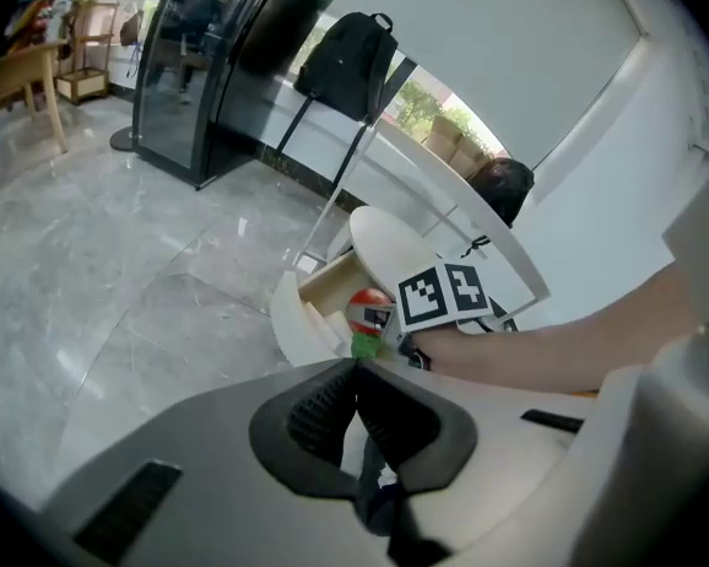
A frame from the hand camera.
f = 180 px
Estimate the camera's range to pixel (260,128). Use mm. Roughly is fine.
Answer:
681
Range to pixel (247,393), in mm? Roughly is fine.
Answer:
65
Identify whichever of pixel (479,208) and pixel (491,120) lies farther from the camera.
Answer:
pixel (491,120)
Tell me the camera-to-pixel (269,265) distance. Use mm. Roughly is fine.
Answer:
533
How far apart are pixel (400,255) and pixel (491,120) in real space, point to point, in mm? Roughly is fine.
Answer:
1001
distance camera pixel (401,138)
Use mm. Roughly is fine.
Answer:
239
